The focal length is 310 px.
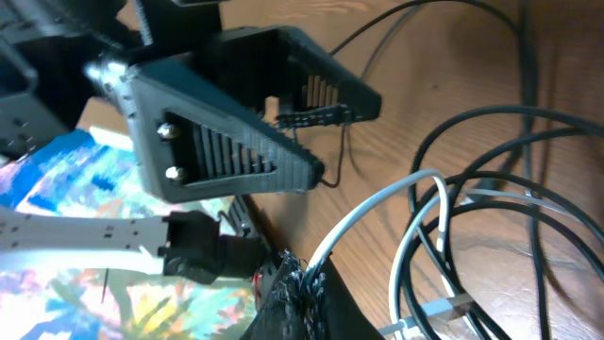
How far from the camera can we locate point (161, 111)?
0.113 metres

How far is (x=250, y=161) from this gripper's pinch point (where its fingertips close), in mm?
47

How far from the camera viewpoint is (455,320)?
0.234 metres

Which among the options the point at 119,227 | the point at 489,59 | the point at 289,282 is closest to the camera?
the point at 289,282

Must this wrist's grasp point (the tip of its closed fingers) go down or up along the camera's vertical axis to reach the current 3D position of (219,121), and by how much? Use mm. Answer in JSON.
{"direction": "up", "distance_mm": 52}

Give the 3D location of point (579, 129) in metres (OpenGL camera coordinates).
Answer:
(0.186, 0.026, -0.201)

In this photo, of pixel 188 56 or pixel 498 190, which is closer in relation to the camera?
pixel 188 56

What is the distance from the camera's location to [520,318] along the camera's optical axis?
0.201m

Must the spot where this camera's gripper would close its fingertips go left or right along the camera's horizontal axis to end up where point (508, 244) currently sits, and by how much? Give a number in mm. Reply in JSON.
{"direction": "right", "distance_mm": 151}

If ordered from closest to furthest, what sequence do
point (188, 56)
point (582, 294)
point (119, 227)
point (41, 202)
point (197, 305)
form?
point (188, 56) < point (582, 294) < point (119, 227) < point (41, 202) < point (197, 305)

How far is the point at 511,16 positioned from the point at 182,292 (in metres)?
1.242

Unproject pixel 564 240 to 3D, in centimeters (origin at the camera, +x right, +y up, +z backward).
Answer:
(16.9, -4.6, -19.3)

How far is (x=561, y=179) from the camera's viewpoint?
0.202 meters

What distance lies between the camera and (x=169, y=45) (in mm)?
148

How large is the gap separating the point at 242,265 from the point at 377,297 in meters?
0.219

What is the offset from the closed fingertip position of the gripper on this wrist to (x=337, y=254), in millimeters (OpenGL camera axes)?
(46, -69, -275)

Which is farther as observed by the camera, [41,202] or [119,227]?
[41,202]

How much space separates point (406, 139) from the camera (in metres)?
0.325

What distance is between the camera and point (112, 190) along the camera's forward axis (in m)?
0.907

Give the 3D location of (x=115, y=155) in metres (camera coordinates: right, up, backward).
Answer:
(-0.534, 0.038, -0.884)

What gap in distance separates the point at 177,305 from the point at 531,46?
1.285 meters

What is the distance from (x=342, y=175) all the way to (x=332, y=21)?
296mm

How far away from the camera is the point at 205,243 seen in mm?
415

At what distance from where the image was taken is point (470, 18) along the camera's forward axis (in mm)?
296

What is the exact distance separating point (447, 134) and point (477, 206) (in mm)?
76

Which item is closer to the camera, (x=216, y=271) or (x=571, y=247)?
(x=571, y=247)

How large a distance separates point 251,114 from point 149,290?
3.957ft
